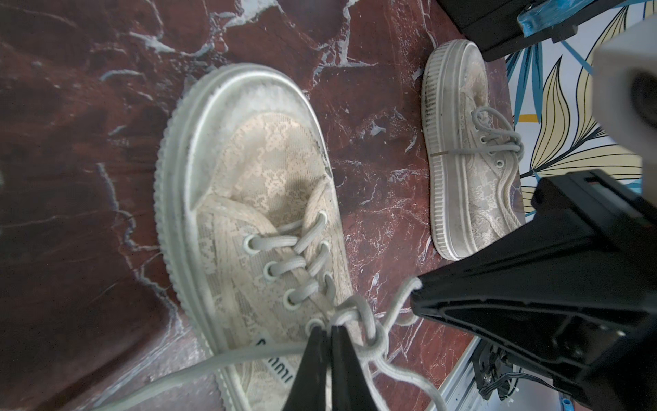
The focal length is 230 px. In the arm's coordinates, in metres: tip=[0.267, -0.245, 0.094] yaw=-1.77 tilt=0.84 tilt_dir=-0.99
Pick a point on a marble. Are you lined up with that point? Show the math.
Marble: pixel (101, 63)
Where the gripper would land if lowered straight down: (325, 333)
Gap right in the picture ≈ -0.082 m
Gap up in the picture ≈ 0.119 m
Picture right, in the arm's axes = (cos(yaw), sin(yaw)) = (cos(-1.77), sin(-1.77)) = (-0.198, -0.980)
Picture up, in the arm's axes = (-sin(yaw), cos(yaw)) = (0.980, -0.198)
Move = gap right × picture right + gap up × picture up = -0.082 × (-0.198, -0.980) + 0.119 × (0.980, -0.198) = (0.133, 0.057) m
Goal = tip + move = (0.267, -0.245) + (0.133, 0.057) = (0.400, -0.188) m
Length of the move = √(0.133² + 0.057²) = 0.145 m
Lined up (within 0.02 m)? 0.145 ≥ 0.02, so no
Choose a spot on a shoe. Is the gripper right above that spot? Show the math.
Shoe: pixel (475, 154)
Where the gripper would land if lowered straight down: (325, 333)
Gap right in the picture ≈ 0.224 m
Gap up in the picture ≈ 0.115 m
Picture right, in the arm's axes = (cos(yaw), sin(yaw)) = (cos(-1.77), sin(-1.77)) = (-0.198, -0.980)
Picture up, in the arm's axes = (-sin(yaw), cos(yaw)) = (0.980, -0.198)
Move = gap right × picture right + gap up × picture up = 0.224 × (-0.198, -0.980) + 0.115 × (0.980, -0.198) = (0.068, -0.242) m
Goal = tip + move = (0.267, -0.245) + (0.068, -0.242) = (0.335, -0.487) m
Length of the move = √(0.068² + (-0.242)²) = 0.251 m
Lined up (within 0.02 m)? 0.251 ≥ 0.02, so no
